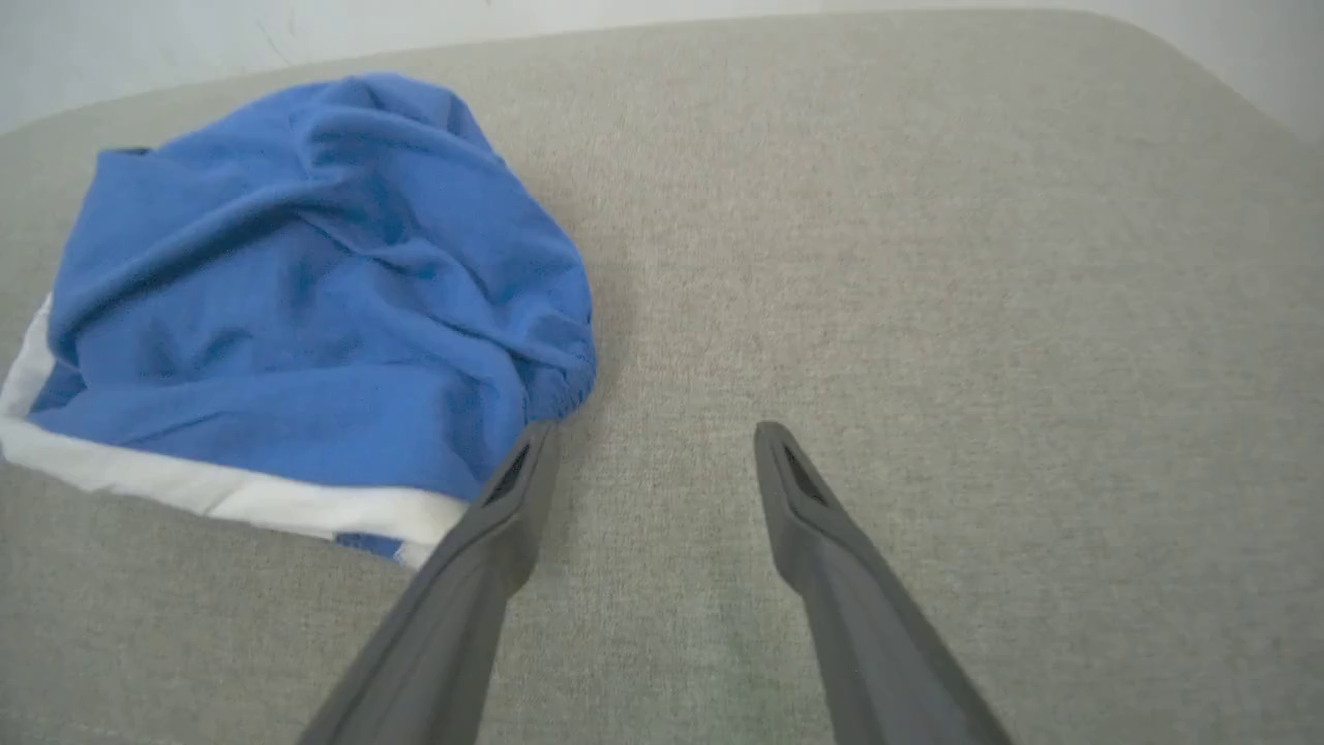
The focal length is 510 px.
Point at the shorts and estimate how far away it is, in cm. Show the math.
Location: (309, 300)
Edges: (263, 527), (370, 75)
Size in the image = √((370 − 263)² + (527 − 75)²) = 464 px
True size ≈ 13.3 cm
Distance = focal length × true size / size in the image = 510 × 13.3 / 464 = 14.6 cm
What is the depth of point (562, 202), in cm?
23.1
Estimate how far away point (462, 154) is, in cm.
14.7
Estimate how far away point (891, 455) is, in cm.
15.8
